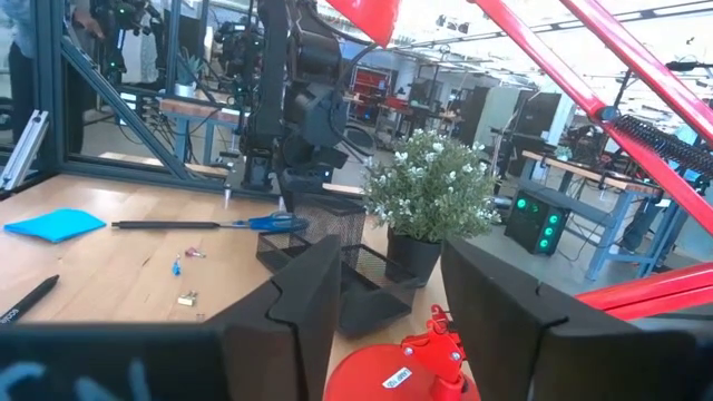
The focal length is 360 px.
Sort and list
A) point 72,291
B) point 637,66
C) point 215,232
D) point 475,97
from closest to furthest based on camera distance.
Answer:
point 637,66 < point 72,291 < point 215,232 < point 475,97

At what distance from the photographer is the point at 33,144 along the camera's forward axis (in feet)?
1.992

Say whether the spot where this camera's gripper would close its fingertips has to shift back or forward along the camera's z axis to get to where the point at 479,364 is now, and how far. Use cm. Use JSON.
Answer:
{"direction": "back", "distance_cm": 2.7}

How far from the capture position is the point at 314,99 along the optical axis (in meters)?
0.485

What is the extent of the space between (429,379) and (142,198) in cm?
56.3

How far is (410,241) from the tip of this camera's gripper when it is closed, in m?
0.393

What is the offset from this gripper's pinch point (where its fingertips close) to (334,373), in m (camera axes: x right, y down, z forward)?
(-0.028, 0.132, 0.202)

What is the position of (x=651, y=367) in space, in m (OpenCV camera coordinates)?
(0.032, 0.018, 0.039)

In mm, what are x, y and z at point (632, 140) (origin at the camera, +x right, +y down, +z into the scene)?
(165, -34, 215)

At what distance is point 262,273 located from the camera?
48.7cm

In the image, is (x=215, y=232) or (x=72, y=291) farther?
(x=215, y=232)

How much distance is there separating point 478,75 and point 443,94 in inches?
16.79

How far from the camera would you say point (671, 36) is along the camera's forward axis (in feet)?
11.728

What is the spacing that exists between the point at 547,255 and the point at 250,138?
339.3 cm

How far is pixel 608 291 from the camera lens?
24.9cm

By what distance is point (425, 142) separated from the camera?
508mm

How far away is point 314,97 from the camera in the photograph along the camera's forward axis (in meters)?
0.489

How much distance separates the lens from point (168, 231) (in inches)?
21.38

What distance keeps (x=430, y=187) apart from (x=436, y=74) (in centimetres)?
413.8

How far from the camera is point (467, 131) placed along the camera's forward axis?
4252 mm

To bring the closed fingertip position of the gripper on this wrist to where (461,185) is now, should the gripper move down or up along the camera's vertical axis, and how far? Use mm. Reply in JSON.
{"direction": "up", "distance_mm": 35}

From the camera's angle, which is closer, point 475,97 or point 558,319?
point 558,319

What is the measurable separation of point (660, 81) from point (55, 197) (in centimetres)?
74.7

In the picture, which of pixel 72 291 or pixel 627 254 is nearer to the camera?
pixel 72 291

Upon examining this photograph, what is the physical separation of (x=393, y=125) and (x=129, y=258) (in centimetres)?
416.7

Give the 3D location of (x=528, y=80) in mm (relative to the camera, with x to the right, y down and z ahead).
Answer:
(1923, -1304, 4007)

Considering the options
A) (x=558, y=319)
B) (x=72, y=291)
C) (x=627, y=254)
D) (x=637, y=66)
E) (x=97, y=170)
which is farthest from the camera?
(x=627, y=254)
